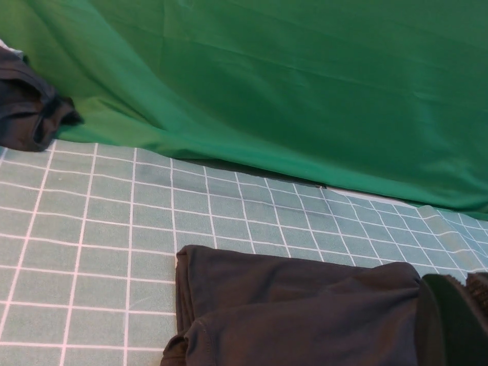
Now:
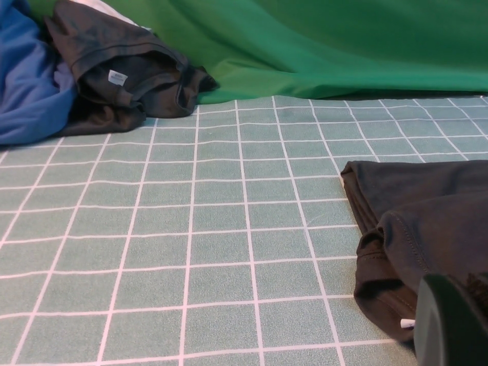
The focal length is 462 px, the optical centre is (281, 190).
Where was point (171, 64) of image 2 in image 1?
[35, 95]
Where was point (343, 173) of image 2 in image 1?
[179, 254]
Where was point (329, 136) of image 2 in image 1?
[179, 205]
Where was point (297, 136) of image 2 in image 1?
[147, 200]
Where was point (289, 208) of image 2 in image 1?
[117, 286]
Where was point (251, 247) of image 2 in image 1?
[68, 327]
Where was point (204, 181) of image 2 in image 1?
[39, 239]
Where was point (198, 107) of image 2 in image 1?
[54, 143]
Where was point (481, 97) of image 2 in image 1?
[320, 188]
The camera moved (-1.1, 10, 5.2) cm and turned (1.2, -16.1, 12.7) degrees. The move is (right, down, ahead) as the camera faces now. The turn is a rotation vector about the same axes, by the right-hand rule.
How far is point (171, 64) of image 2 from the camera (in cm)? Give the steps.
In image 1: (35, 95)
Lens distortion: small
Corrected for the turn = (35, 95) rotated by (-1.2, 16.1, -12.7) degrees = (171, 151)
Shift in y = 151 − 64 = 87 px
Pixels from centre = 151 − 190 = -39 px
Depth = (focal length × move down − pixels from centre × move ahead) ÷ shift = (462 × 10 − (-39) × 5.2) ÷ 87 = (4620 − (-202.8)) ÷ 87 = 4822.8 ÷ 87 = 55.4 cm
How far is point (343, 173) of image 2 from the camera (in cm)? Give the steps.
In image 1: (179, 254)
Lens distortion: small
Corrected for the turn = (179, 254) rotated by (-1.2, 16.1, -12.7) degrees = (327, 269)
Shift in y = 269 − 173 = 96 px
Pixels from centre = 269 − 190 = 79 px
Depth = (focal length × move down − pixels from centre × move ahead) ÷ shift = (462 × 10 − 79 × 5.2) ÷ 96 = (4620 − 410.8) ÷ 96 = 4209.2 ÷ 96 = 43.8 cm
